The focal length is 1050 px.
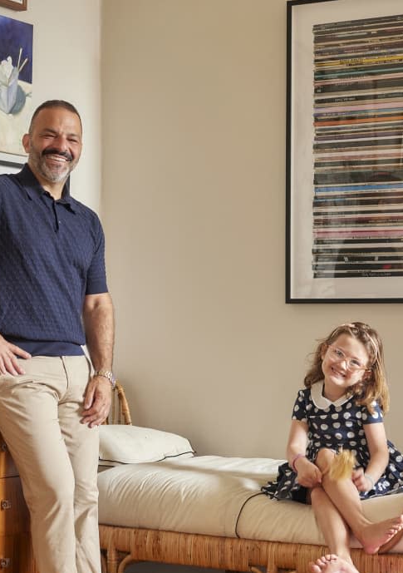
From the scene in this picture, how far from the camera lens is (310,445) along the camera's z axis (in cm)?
304

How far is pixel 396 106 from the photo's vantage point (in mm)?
3585

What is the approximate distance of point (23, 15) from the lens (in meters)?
3.86

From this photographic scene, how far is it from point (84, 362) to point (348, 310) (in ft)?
3.59

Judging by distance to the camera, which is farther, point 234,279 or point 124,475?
point 234,279

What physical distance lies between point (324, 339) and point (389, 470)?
0.50 meters

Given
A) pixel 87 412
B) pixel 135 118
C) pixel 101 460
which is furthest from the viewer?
pixel 135 118

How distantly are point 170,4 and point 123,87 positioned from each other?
1.19 feet

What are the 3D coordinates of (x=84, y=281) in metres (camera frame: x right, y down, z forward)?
(-0.34, -0.01, 3.11)

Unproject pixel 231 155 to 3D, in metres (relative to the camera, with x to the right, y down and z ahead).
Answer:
(0.11, -0.49, 3.93)

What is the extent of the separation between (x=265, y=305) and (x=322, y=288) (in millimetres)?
242

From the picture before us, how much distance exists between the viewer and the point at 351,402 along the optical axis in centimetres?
302

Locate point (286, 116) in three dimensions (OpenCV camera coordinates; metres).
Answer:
(0.31, -0.61, 3.81)

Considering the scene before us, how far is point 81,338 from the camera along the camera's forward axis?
3.02 m

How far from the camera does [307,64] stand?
12.4 ft

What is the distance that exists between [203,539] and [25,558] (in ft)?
1.71

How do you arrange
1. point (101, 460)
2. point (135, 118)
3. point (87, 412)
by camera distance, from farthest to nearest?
point (135, 118), point (101, 460), point (87, 412)

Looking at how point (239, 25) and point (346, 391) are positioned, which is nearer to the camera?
point (346, 391)

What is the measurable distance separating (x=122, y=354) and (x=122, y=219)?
1.73 feet

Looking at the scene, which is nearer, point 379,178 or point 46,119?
point 46,119

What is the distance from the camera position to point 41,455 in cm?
277

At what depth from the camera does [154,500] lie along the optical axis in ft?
10.4

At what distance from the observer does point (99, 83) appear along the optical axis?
422 centimetres
